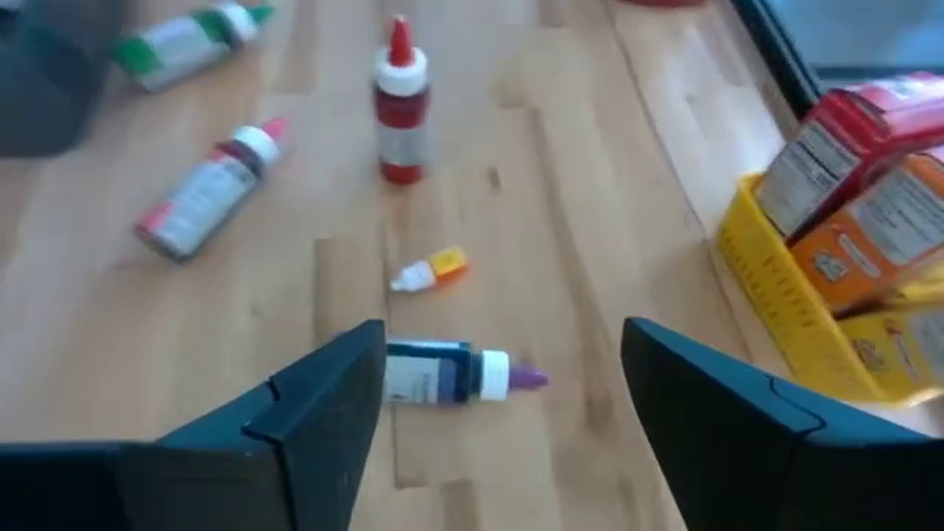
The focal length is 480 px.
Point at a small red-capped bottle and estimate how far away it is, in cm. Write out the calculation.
Pixel: (401, 81)
Edge pixels: (375, 100), (428, 100)
Apparent size = 428 - 375 = 53 px
True size ≈ 3.1 cm
Distance from the camera = focal length · true size / apparent size = 480 · 3.1 / 53 = 28.1 cm
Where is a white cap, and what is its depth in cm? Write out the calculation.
Pixel: (496, 362)
Edge pixels: (494, 400), (496, 352)
Apparent size = √((496 - 494)² + (400 - 352)²) = 48 px
True size ≈ 2.6 cm
Distance from the camera = focal length · true size / apparent size = 480 · 2.6 / 48 = 26.0 cm
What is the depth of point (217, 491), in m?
0.046
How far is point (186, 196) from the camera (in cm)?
28.2
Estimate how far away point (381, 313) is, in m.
0.298
